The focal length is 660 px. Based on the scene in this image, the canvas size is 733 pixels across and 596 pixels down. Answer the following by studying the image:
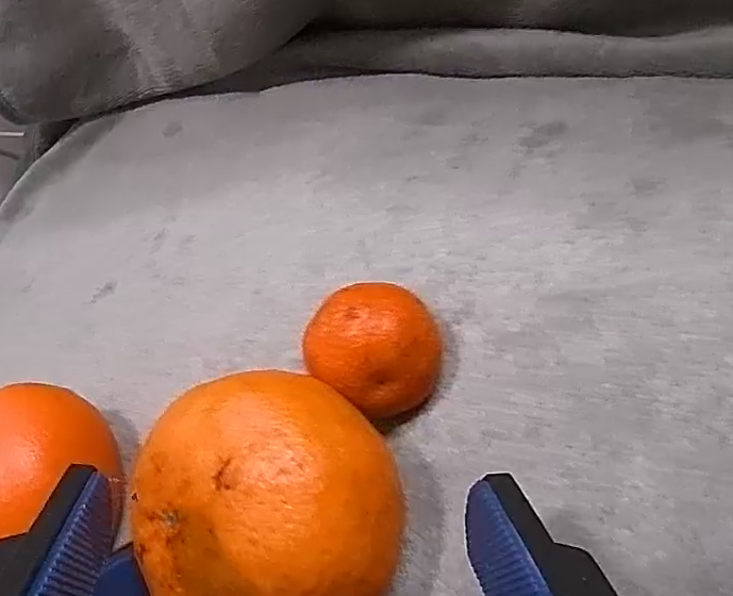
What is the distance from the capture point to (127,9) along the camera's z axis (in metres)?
0.271

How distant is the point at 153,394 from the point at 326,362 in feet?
0.308

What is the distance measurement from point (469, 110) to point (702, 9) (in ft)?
0.299

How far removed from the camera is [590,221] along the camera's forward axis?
18.0 cm

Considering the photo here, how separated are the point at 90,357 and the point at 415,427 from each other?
152mm

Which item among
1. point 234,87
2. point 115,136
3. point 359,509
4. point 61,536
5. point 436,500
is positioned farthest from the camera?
point 115,136

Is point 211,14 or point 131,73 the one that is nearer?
point 211,14

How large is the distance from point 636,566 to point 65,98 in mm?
345

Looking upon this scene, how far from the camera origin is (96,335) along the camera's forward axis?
0.260 metres

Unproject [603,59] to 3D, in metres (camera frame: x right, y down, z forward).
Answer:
(0.083, -0.081, 0.205)

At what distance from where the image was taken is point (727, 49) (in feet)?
0.591

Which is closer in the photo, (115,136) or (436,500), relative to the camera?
(436,500)

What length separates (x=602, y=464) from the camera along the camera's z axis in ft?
0.484

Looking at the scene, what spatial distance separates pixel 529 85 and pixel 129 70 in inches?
8.23

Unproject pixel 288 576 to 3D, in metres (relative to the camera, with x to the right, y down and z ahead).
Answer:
(-0.014, 0.056, 0.122)

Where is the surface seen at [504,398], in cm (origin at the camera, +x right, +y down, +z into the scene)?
(3.7, 2.6, 16.8)

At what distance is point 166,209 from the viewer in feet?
0.909

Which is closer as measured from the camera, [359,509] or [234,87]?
[359,509]

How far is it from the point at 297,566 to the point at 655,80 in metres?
0.179

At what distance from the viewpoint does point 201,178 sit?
10.81 inches

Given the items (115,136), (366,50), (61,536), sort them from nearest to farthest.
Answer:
(61,536) → (366,50) → (115,136)

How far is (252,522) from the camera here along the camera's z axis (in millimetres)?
124

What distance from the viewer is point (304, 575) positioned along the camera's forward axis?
0.123 m
